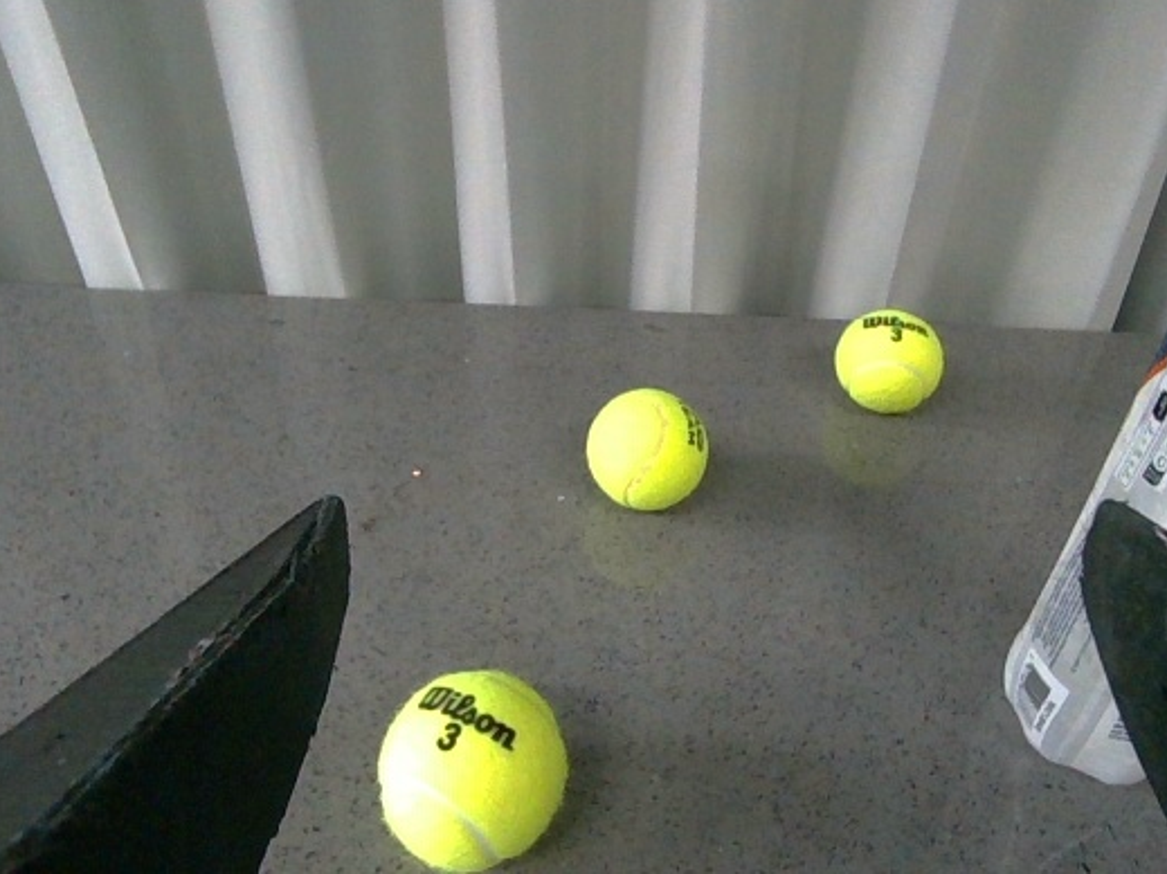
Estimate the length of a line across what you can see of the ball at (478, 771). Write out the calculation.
True size ≈ 6.9 cm
Edge pixels: (376, 771), (570, 771)
Size in the image = 570 - 376 = 194 px
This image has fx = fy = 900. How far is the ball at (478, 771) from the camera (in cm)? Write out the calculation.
Distance = focal length · true size / size in the image = 900 · 6.9 / 194 = 32.0 cm
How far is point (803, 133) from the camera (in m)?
0.655
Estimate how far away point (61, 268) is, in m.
0.728
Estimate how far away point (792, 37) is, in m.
0.616
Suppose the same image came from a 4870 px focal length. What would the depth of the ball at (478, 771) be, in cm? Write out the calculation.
Distance = focal length · true size / size in the image = 4870 · 6.9 / 194 = 173.2 cm
